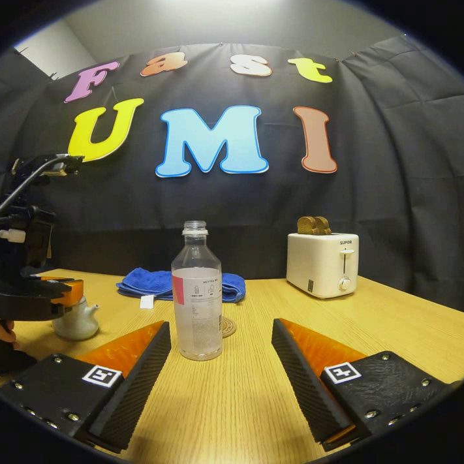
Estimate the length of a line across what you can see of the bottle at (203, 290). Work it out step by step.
True size ≈ 5.3 cm
Edges: (172, 292), (221, 289)
Size in the image = √((221 − 172)² + (292 − 289)²) = 49 px
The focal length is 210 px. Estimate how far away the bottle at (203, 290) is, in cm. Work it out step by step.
Distance from the camera = focal length × true size ÷ size in the image = 210 × 5.3 ÷ 49 = 22.7 cm
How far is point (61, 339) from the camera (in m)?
0.206
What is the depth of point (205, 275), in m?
0.210
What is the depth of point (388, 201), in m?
0.578
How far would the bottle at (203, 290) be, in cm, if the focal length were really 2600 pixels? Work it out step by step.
Distance from the camera = focal length × true size ÷ size in the image = 2600 × 5.3 ÷ 49 = 281.2 cm
